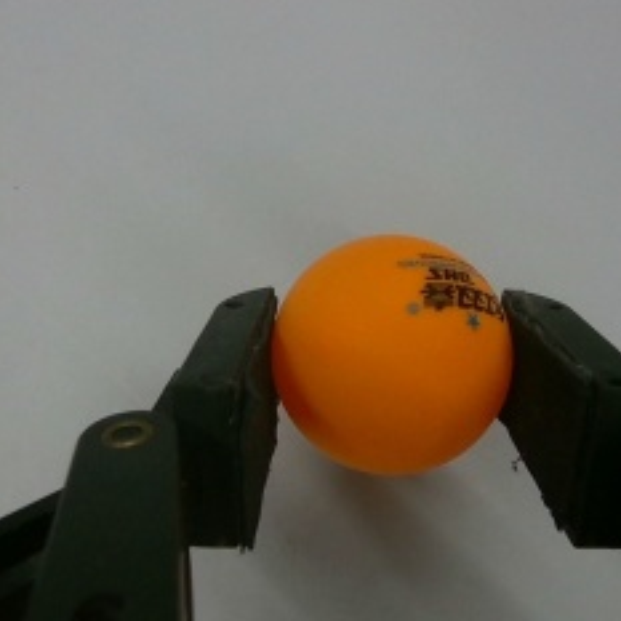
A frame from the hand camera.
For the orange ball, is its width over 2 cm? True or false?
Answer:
true
